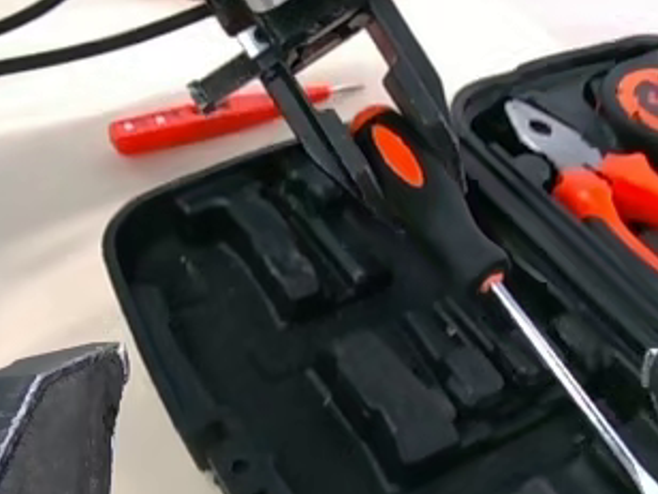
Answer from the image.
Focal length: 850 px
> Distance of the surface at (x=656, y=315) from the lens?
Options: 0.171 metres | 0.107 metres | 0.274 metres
0.274 metres
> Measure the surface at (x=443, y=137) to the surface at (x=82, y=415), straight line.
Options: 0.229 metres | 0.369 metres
0.229 metres
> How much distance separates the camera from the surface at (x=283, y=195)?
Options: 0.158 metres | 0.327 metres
0.327 metres
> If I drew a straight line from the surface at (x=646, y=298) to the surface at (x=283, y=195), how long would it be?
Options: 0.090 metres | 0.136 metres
0.136 metres
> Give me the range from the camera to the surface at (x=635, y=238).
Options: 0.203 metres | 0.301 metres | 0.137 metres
0.301 metres
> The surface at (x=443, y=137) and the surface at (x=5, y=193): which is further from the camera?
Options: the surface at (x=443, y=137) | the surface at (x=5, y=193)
the surface at (x=5, y=193)
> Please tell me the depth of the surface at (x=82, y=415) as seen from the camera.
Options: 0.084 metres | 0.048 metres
0.084 metres
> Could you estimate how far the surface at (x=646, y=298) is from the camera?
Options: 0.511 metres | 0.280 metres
0.280 metres
